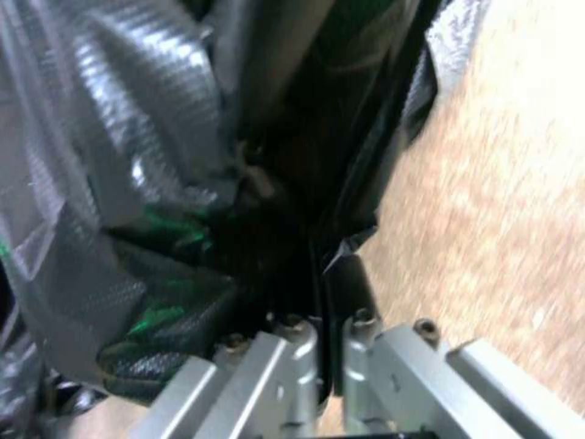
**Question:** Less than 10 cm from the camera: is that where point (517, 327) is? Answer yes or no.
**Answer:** No

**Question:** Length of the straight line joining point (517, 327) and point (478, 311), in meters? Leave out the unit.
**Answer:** 0.03

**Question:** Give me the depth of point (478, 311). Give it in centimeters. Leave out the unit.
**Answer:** 26

